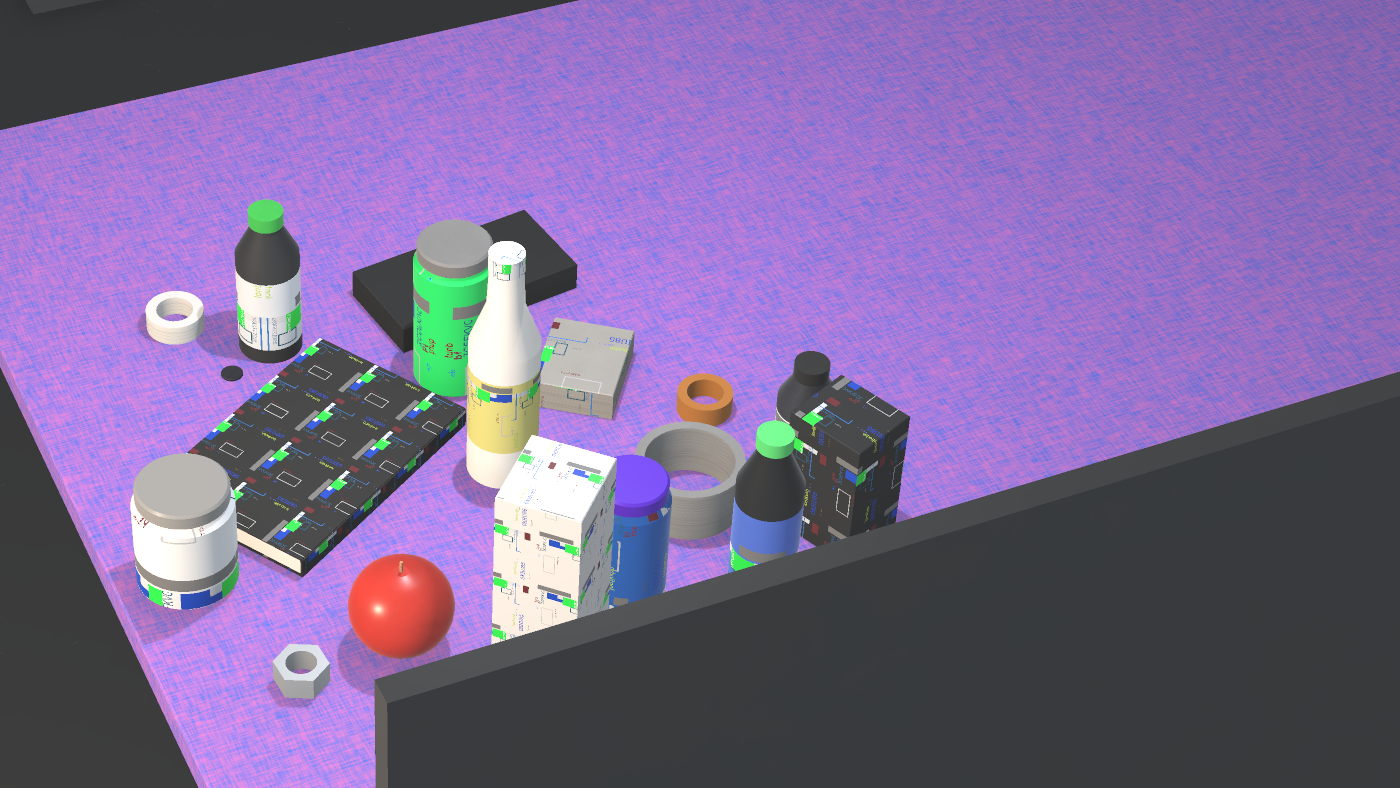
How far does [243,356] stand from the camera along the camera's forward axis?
2.78 metres

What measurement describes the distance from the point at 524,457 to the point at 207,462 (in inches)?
11.33

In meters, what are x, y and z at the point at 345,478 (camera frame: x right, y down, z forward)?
(-0.294, 0.070, 2.647)

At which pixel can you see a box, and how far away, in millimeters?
(848, 460), 2562 millimeters

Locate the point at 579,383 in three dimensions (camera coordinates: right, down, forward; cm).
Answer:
(-10.3, -0.9, 273.9)

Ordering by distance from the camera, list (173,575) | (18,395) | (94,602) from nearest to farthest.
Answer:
(173,575), (18,395), (94,602)

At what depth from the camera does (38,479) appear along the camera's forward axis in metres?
3.60

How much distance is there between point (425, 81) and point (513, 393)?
58.6 centimetres

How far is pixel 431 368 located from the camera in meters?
2.73

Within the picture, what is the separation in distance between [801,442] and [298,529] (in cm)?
41.5

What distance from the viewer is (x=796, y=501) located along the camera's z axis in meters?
2.52

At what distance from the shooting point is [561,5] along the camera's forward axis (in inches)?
126.14

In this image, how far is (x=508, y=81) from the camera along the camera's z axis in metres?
3.10

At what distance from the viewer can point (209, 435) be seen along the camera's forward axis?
2676 mm

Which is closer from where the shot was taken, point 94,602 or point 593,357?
point 593,357

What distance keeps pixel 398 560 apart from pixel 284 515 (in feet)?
0.51

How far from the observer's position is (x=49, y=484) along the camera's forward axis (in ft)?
11.79

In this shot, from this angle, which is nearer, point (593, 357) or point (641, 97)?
point (593, 357)
